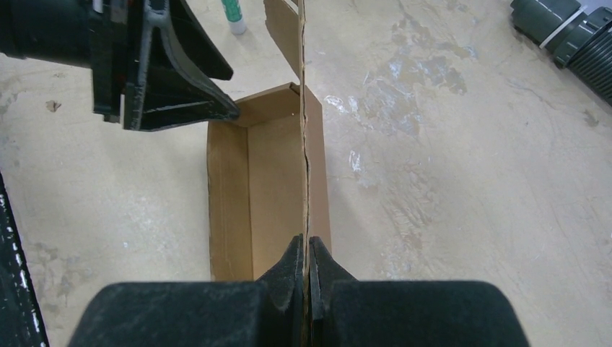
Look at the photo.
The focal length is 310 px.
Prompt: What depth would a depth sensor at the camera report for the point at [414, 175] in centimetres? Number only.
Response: 34.9

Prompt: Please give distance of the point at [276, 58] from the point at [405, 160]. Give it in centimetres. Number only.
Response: 20.0

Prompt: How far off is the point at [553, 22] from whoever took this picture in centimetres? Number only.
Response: 35.8

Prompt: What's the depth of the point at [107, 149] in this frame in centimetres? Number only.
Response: 35.5

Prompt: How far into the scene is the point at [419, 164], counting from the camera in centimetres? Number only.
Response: 35.3

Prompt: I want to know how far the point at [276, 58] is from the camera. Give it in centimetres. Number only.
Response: 38.9

